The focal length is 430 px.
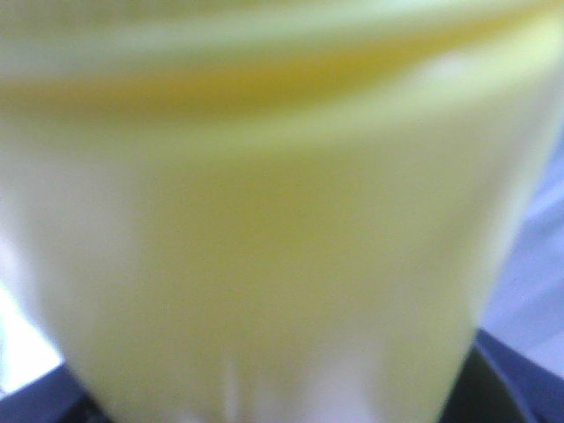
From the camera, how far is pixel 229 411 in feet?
0.207

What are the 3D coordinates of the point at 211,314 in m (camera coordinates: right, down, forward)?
(-0.018, 0.030, 0.115)

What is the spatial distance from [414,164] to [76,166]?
174mm

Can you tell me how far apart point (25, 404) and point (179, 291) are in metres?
0.037

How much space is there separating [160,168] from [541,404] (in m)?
0.155

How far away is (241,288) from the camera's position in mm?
120

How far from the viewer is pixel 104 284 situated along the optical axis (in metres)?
0.075

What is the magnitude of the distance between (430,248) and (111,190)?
0.163 meters

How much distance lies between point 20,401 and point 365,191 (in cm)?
15.6

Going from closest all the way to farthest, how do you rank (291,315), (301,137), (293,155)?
(291,315)
(293,155)
(301,137)

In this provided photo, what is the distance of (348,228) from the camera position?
16.8cm

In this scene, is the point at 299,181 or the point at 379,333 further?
the point at 299,181

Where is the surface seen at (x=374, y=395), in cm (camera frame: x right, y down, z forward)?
(1.5, 3.0, 6.8)

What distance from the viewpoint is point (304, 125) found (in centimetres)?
23.3

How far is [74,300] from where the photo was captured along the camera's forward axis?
0.246 feet

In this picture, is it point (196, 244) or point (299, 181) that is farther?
point (299, 181)

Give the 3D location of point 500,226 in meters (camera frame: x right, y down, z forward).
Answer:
(0.158, 0.018, 0.311)

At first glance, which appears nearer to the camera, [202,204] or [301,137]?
[202,204]

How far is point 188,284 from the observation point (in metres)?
0.103

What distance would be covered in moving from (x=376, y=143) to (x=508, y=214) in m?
0.150

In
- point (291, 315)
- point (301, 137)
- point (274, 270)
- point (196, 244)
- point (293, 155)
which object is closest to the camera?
point (291, 315)

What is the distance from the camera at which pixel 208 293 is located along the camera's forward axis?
11.8 centimetres

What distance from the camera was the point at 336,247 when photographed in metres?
0.156
